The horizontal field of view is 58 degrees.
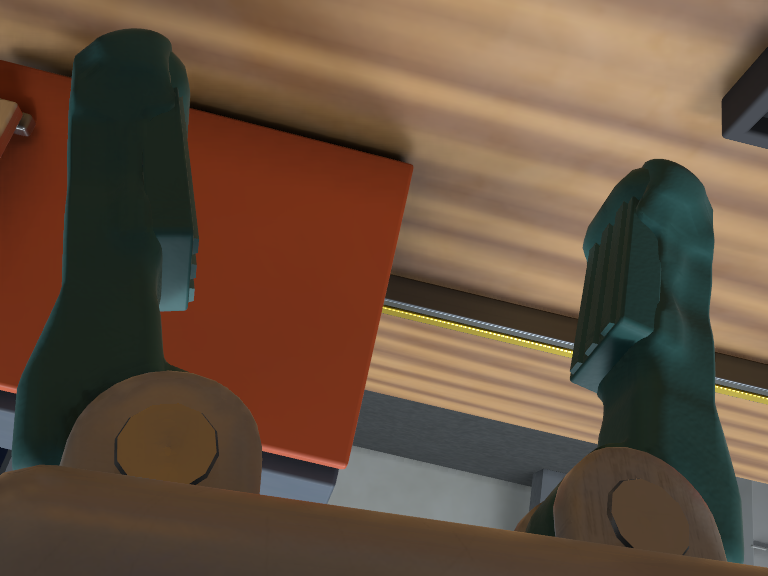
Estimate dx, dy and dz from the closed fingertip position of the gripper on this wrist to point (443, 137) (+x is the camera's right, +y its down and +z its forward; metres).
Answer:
(0.027, -0.054, 0.240)

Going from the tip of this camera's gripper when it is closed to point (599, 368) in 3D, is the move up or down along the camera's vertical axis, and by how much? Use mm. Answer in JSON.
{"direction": "down", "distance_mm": 36}

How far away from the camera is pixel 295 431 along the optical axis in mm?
306

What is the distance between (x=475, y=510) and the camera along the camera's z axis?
5.076m

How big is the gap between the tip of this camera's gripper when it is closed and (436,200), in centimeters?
29.7

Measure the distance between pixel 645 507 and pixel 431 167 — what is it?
0.325 metres

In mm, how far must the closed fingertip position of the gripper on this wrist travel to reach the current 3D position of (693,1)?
196

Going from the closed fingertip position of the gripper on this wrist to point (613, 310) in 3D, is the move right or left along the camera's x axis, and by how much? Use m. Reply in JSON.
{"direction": "right", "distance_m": 0.029}

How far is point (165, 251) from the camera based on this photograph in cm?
8.6

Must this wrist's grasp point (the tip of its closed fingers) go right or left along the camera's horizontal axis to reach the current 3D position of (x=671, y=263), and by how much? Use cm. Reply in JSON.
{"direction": "right", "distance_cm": 4.0}

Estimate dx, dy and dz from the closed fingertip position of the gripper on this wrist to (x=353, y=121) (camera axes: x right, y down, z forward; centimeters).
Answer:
(-2.0, -6.3, 24.3)

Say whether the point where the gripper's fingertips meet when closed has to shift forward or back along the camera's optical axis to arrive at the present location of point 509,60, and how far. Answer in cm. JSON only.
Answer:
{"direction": "forward", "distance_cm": 18.3}

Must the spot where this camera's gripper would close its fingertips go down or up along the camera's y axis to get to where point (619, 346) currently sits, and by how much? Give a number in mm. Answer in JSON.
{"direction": "down", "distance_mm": 32}

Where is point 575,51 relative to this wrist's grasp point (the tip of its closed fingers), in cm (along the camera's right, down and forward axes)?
(7.7, -7.5, 17.1)

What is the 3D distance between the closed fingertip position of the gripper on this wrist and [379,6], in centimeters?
19.5

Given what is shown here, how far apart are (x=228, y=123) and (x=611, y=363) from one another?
305 millimetres

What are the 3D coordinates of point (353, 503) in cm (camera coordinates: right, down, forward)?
(-21.9, 155.1, 498.8)

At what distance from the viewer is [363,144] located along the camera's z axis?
1.245 feet

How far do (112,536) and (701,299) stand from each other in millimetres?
90

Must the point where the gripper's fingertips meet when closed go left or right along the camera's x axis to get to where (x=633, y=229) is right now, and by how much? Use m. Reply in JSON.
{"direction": "right", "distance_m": 0.035}
